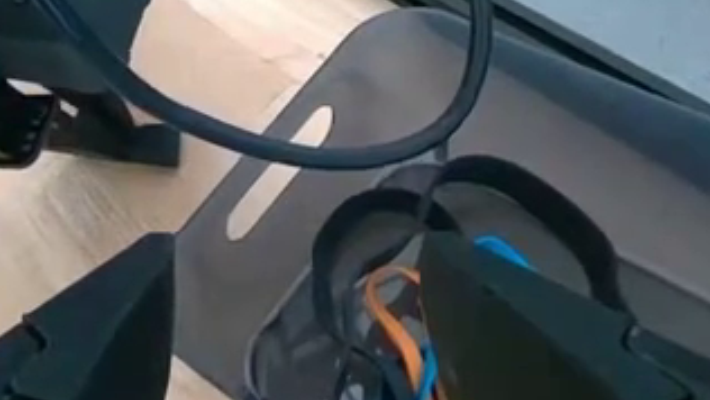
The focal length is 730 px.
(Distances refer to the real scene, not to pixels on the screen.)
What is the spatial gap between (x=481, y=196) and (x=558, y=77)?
0.065 meters

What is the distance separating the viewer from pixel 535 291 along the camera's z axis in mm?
90

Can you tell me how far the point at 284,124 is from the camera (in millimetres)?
232

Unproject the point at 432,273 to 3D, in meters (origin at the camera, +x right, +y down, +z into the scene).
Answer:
(0.010, 0.010, 0.107)

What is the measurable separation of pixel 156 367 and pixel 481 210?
204 mm

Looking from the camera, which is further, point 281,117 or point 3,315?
point 3,315

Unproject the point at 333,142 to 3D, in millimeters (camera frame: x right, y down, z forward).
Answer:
(-9, -21, 263)

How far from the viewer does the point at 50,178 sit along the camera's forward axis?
0.323 meters

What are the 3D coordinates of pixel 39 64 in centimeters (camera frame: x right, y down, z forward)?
(-9.8, -4.2, 21.1)

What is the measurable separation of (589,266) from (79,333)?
0.224 m

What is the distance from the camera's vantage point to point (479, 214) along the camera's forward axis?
279 millimetres

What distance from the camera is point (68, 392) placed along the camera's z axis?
0.059 metres

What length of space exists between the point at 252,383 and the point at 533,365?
0.202m

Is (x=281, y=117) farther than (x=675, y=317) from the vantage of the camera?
No

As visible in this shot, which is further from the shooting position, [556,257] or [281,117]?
[556,257]

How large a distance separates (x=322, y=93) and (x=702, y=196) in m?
0.134

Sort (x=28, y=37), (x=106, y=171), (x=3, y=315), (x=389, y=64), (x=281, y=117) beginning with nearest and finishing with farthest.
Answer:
(x=28, y=37), (x=281, y=117), (x=389, y=64), (x=3, y=315), (x=106, y=171)

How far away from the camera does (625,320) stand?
83mm

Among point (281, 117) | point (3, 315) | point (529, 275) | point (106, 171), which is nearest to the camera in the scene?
point (529, 275)

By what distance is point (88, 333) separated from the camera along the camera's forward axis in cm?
7.0

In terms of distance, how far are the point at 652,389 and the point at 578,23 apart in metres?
1.432

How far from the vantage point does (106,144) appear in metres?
0.306

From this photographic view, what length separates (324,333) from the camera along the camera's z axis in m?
0.268
